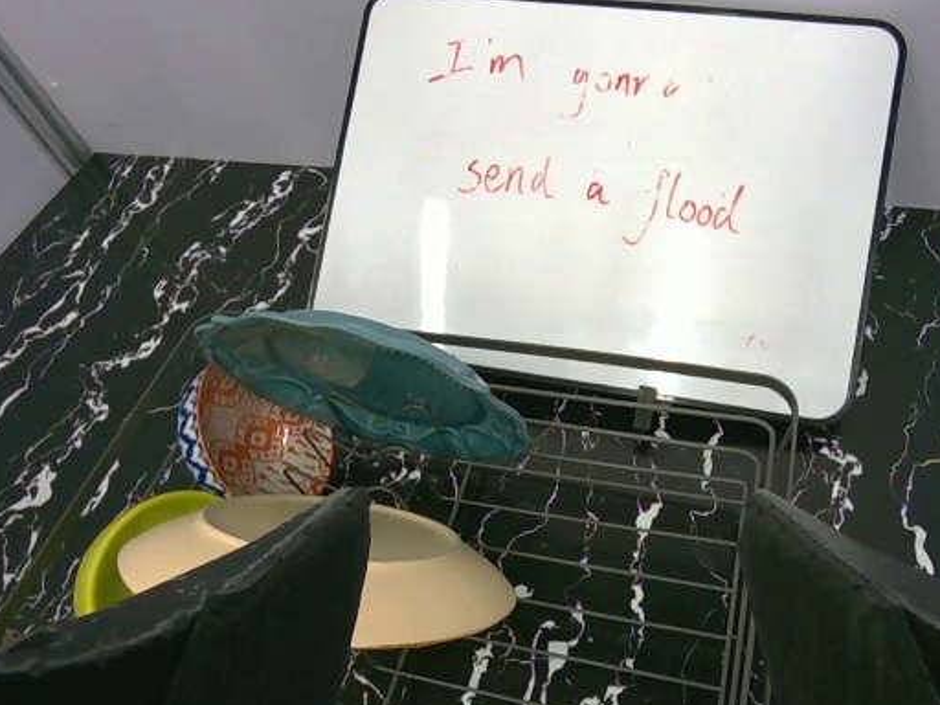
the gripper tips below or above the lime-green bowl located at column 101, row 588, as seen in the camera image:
above
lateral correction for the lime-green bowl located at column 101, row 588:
left
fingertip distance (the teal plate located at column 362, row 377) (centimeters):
34
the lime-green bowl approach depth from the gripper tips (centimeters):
9
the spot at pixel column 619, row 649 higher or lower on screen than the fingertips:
lower
